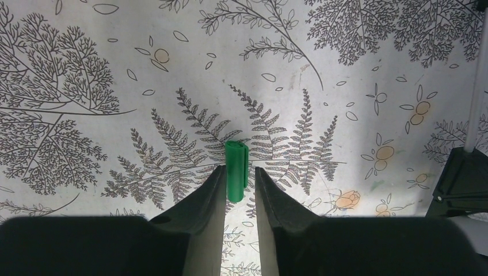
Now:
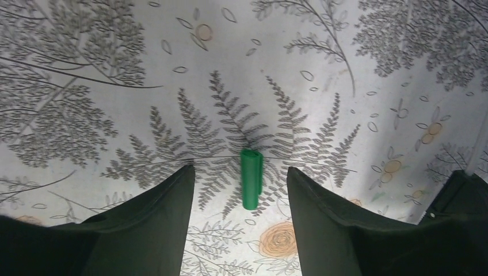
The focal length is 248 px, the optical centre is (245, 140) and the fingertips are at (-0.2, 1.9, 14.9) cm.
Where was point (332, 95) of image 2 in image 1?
[300, 92]
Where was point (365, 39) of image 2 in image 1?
[320, 32]
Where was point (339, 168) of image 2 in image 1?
[326, 161]
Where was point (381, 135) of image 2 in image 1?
[363, 123]
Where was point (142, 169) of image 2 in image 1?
[135, 185]
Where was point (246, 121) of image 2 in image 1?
[219, 129]
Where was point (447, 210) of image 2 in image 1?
[452, 192]
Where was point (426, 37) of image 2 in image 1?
[386, 17]
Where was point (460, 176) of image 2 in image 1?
[459, 154]
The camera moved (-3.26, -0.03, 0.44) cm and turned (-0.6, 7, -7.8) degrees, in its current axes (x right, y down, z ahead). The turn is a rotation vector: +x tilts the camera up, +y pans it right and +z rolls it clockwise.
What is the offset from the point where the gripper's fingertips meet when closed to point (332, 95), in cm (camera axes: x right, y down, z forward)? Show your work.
In image 1: (300, 92)
Lens distortion: small
Corrected for the turn = (300, 92) rotated by (0.6, -7, 7.8) degrees = (275, 96)
Shift in x = 275 - 332 = -57 px
Pixels from centre = 275 - 245 = 30 px
Depth = (focal length · move right - pixels from centre · move ahead) / shift = (248 · (-3.26) - 30 · 0.44) / (-57) = (-808.48 - 13.2) / (-57) = -821.68 / (-57) = 14.4 cm
Right of the camera = (x - centre x) · depth / focal length = (332 - 245) · 14.4 / 248 = 5.1 cm
Down from the camera = (y - centre y) · depth / focal length = (95 - 140) · 14.4 / 248 = -2.6 cm
From the fingertips = (right, down, depth) - fingertips = (5.1, -2.6, 14.4) - (-0.2, 1.9, 14.9) = (5.3, -4.5, -0.5) cm
If I closed now, would that point be between the fingertips? no
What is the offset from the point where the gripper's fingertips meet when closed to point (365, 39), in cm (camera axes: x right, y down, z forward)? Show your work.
In image 1: (320, 32)
Lens distortion: small
Corrected for the turn = (320, 32) rotated by (0.6, -7, 7.8) degrees = (302, 41)
Shift in x = 302 - 365 = -63 px
Pixels from centre = 302 - 245 = 57 px
Depth = (focal length · move right - pixels from centre · move ahead) / shift = (248 · (-3.26) - 57 · 0.44) / (-63) = (-808.48 - 25.08) / (-63) = -833.56 / (-63) = 13.2 cm
Right of the camera ≈ 6.5 cm
Down from the camera ≈ -5.5 cm
From the fingertips = (right, down, depth) - fingertips = (6.5, -5.5, 13.2) - (-0.2, 1.9, 14.9) = (6.7, -7.4, -1.7) cm
If I closed now, would that point be between the fingertips? no
